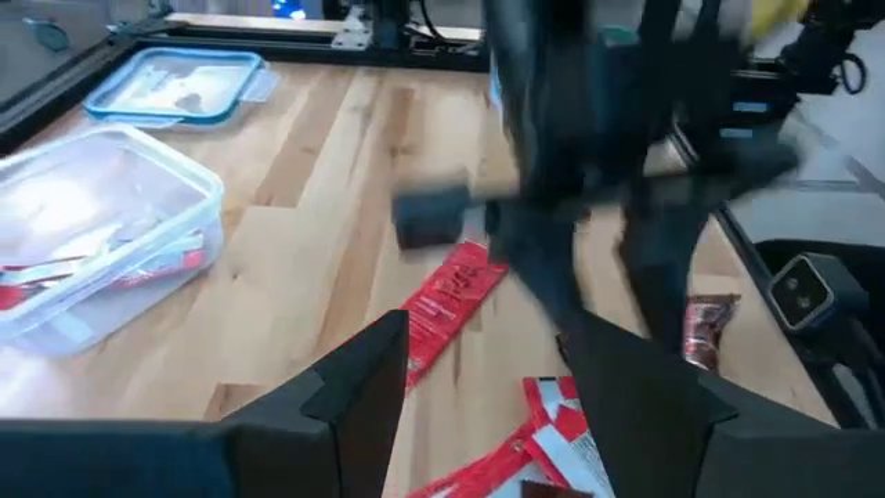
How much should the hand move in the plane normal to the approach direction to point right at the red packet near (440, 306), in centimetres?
left by 1.5 centimetres / down by 10.0 centimetres
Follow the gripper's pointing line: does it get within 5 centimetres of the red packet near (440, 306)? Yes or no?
no
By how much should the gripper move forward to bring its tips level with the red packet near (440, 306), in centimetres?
21.3 centimetres
